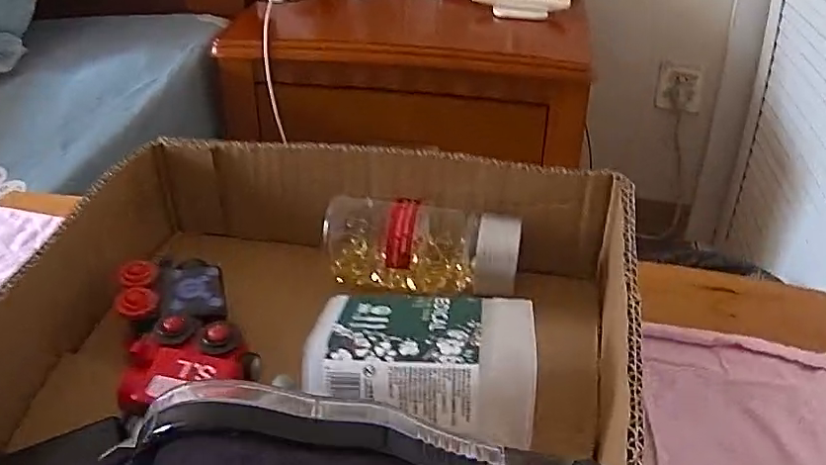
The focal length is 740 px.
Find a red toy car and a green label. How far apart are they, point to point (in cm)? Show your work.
Red toy car: at (182, 353), depth ~ 28.7 cm
Green label: at (395, 330), depth ~ 26.9 cm
Gap in the image plane ~ 8.4 cm
Depth gap = 28.7 - 26.9 = 1.8 cm
Total distance = sqrt(gap in the image plane**2 + depth gap**2) = sqrt(8.4**2 + 1.8**2) = 8.6 cm
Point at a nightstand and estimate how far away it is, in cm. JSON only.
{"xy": [395, 67], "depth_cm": 85.6}
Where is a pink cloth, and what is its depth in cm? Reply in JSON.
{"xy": [764, 428], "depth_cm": 29.9}
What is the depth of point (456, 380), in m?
0.250
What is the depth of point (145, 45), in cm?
93.6
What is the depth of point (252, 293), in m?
0.375
